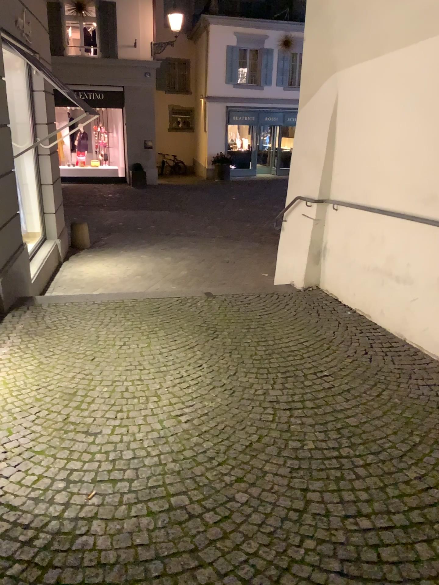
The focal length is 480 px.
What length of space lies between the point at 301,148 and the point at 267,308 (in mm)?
1776

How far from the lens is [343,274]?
14.0 feet

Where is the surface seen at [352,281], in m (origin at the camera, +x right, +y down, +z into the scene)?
(1.13, -0.04, 4.11)

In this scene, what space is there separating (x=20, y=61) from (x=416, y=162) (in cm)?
370

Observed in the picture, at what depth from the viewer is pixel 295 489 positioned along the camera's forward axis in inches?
75.0

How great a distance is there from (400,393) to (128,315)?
7.16 feet

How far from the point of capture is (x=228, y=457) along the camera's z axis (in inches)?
82.8

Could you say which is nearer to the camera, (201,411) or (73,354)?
(201,411)

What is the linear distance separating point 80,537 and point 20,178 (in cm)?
383

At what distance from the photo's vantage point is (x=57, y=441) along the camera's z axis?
2162mm

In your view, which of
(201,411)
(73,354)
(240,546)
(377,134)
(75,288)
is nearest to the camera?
(240,546)

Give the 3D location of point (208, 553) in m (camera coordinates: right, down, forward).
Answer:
(-0.03, 0.88, 1.59)

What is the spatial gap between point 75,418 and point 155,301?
2.02 meters

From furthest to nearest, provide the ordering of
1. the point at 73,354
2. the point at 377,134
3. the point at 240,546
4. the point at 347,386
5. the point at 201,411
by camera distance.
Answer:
the point at 377,134
the point at 73,354
the point at 347,386
the point at 201,411
the point at 240,546

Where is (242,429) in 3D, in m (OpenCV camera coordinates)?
(0.11, 0.69, 2.33)

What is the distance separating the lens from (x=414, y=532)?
1.69 metres

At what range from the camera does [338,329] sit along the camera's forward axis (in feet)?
12.0

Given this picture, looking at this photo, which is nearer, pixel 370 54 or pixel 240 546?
pixel 240 546

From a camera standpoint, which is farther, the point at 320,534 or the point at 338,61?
the point at 338,61

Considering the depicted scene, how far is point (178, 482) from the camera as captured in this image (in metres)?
1.93

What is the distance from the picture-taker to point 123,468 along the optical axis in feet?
6.54

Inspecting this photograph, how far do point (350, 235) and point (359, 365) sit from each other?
145 centimetres

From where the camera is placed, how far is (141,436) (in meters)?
2.24
